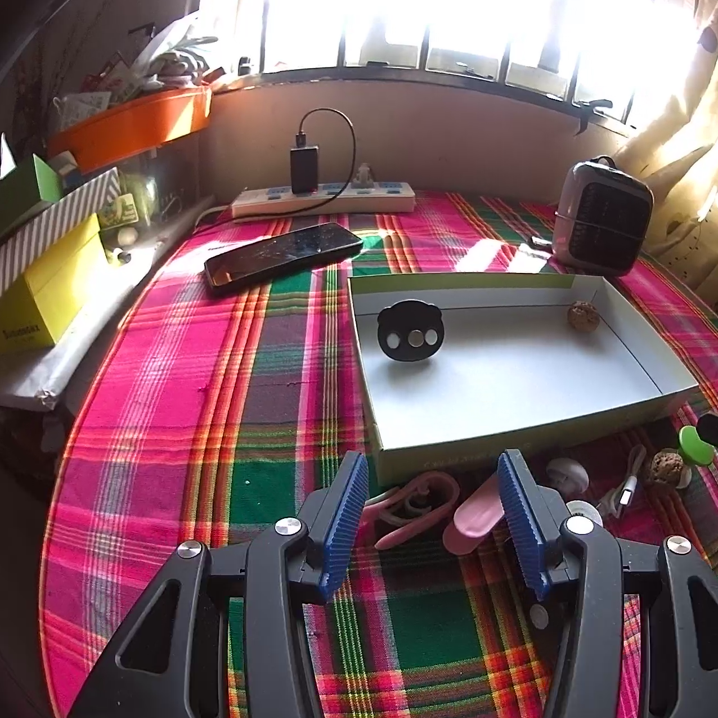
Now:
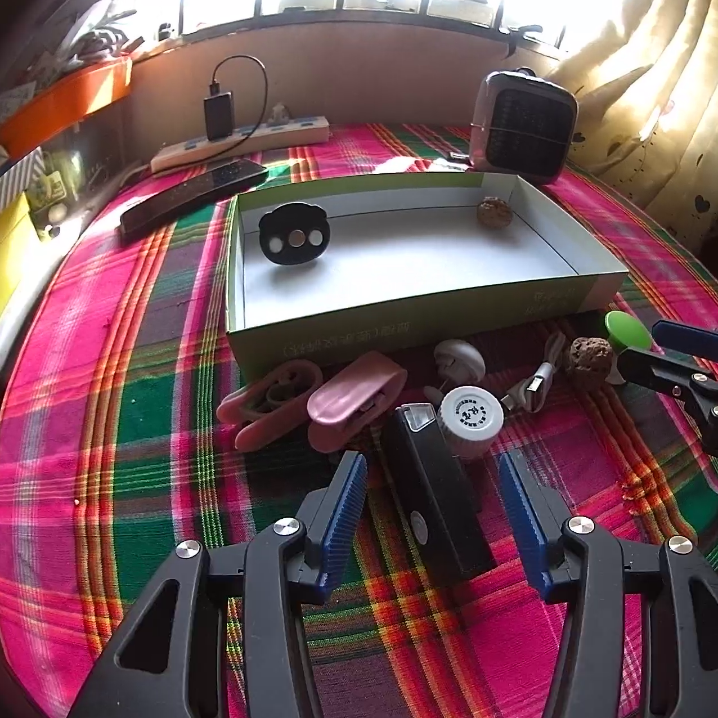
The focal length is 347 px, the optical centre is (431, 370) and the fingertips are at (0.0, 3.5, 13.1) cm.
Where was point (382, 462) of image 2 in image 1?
[503, 561]
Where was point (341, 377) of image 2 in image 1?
[479, 493]
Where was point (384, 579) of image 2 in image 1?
[499, 655]
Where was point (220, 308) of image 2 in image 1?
[337, 398]
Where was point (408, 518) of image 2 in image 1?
[525, 608]
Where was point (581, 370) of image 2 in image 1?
[659, 483]
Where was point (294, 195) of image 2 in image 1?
[404, 286]
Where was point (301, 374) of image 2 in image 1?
[438, 485]
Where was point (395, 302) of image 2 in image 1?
[523, 430]
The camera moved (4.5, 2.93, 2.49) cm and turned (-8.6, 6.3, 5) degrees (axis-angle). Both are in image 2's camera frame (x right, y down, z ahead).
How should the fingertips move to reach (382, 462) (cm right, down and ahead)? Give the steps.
Same point in image 1: (503, 561)
Lens distortion: too large to triangulate
Depth by eye ~ 14.1 cm
Right of the camera ~ -2.0 cm
Down from the camera ~ 3.9 cm
From the fingertips = (right, down, depth) - fingertips = (-2.0, 3.9, 14.1) - (0.0, 3.5, 13.1) = (-2.0, 0.4, 1.0) cm
Would closing now pinch that exact spot? maybe
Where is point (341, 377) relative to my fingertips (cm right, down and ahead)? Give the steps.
Same point in image 1: (479, 493)
Lens distortion: small
With the camera's turn undone = (479, 493) rotated by (8.6, -6.3, -5) degrees = (447, 433)
Disparity in x = 447 - 341 = 106 px
Pixels from centre = 447 - 431 = 16 px
Depth = (focal length * move right - pixels from centre * move ahead) / disparity = (347 * 4.5 - 16 * 2.49) / 106 = (1561.5 - 39.84) / 106 = 1521.66 / 106 = 14.4 cm
Right of the camera = (x - centre x) * depth / focal length = (341 - 431) * 14.4 / 347 = -3.7 cm
Down from the camera = (y - centre y) * depth / focal length = (377 - 370) * 14.4 / 347 = 0.3 cm
From the fingertips = (right, down, depth) - fingertips = (-3.7, 0.3, 14.4) - (0.0, 3.5, 13.1) = (-3.7, -3.2, 1.3) cm
Would closing now pinch that exact spot? no
